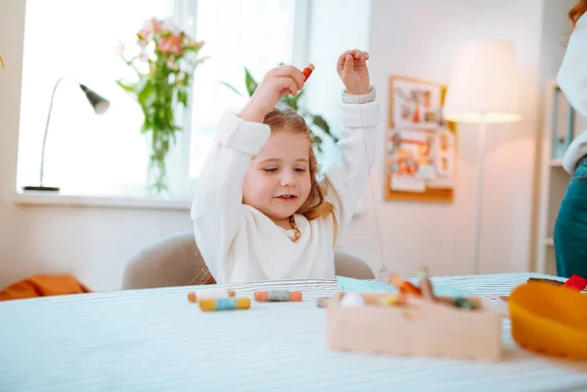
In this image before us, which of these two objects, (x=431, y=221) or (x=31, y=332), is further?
(x=431, y=221)

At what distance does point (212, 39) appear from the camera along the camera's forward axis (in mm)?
2402

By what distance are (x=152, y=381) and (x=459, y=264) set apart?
252 cm

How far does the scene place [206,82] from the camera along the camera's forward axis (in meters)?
2.40

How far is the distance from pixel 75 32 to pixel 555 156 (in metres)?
2.26

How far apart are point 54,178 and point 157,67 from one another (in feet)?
2.06

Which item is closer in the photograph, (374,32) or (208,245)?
(208,245)

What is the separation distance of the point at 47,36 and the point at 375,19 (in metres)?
1.42

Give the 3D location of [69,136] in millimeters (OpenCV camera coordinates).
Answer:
(-929, -246, 2127)

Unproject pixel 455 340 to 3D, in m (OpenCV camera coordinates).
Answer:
(0.14, 0.12, 0.43)

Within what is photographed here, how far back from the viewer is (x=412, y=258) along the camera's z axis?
2.56 metres

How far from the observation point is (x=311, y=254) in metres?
1.09

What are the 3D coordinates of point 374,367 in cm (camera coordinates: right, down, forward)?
(6, 14, 41)

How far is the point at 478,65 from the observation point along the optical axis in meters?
2.33

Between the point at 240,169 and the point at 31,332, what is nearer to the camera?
the point at 31,332

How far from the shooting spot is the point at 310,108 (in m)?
2.62

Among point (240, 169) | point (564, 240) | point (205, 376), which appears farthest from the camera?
point (564, 240)

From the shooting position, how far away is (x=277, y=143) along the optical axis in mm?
1125

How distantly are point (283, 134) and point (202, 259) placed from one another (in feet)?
1.35

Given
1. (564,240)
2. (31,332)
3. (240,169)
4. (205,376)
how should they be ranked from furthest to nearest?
(564,240)
(240,169)
(31,332)
(205,376)

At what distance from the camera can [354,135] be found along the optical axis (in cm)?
122

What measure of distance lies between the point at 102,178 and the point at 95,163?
0.07m

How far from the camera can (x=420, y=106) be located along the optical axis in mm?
2520
